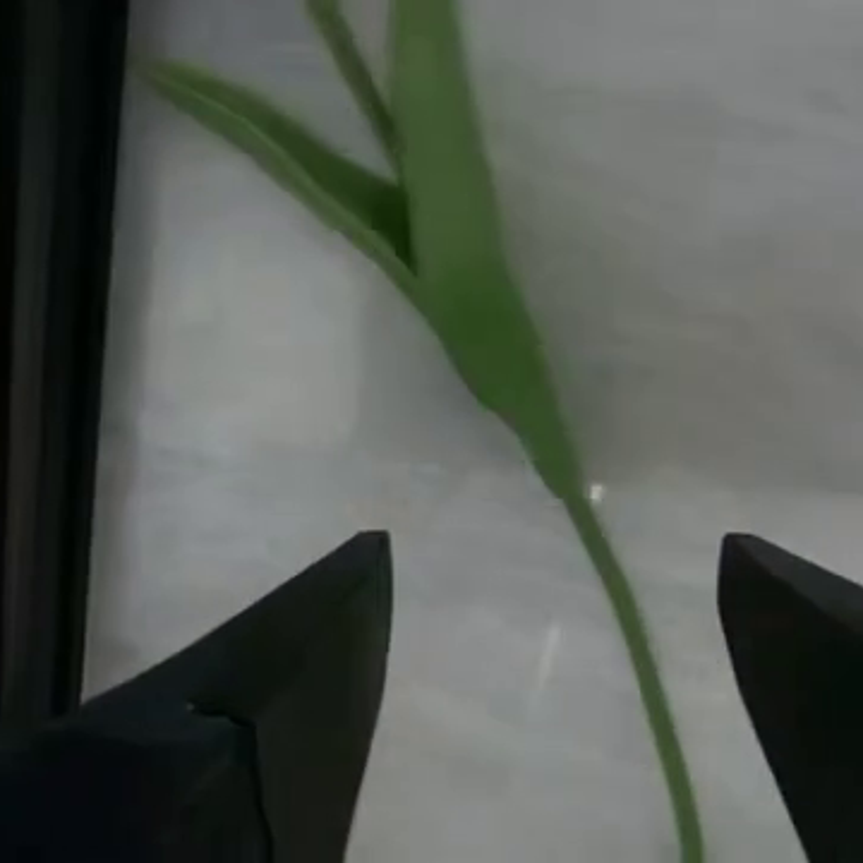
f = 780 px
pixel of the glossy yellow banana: Not in this picture
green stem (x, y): <485, 312>
